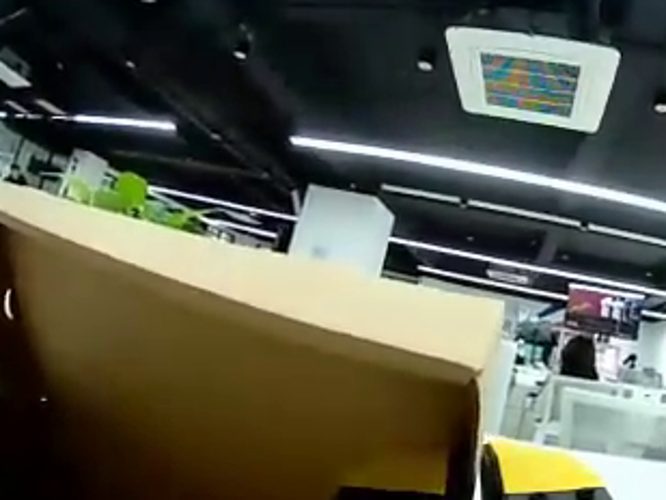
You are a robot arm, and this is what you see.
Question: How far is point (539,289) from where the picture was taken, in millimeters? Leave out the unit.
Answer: 4597

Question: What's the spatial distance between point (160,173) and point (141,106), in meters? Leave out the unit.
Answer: 1.125

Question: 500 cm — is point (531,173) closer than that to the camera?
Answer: yep

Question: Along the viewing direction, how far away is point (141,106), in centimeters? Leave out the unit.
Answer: 463.0

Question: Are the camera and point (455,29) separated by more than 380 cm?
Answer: nope

